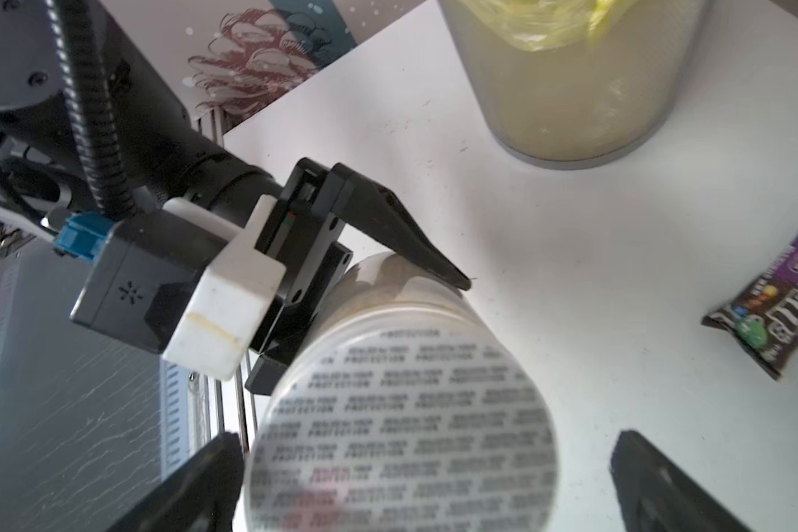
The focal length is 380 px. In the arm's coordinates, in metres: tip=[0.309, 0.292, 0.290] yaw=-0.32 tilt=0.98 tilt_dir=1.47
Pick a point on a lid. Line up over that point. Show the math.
Lid: pixel (399, 458)
Spot straight below the gripper: (434, 450)
Offset right in the image: about -0.009 m
Offset up in the image: about -0.002 m
Image right, in the arm's axes = (cos(yaw), sin(yaw)) = (cos(-0.32), sin(-0.32)) = (0.949, -0.315)
Image up, in the arm's axes = (-sin(yaw), cos(yaw)) = (0.315, 0.949)
Move = offset right * image right + offset up * image up = -0.009 * (0.949, -0.315) + (-0.002) * (0.315, 0.949) = (-0.009, 0.001) m
New position = tip + move = (0.309, 0.292) + (-0.009, 0.001) = (0.300, 0.293) m
Distance to move = sqrt((-0.009)^2 + 0.001^2) = 0.009 m
Already lined up (within 0.02 m)? 0.009 < 0.02, so yes
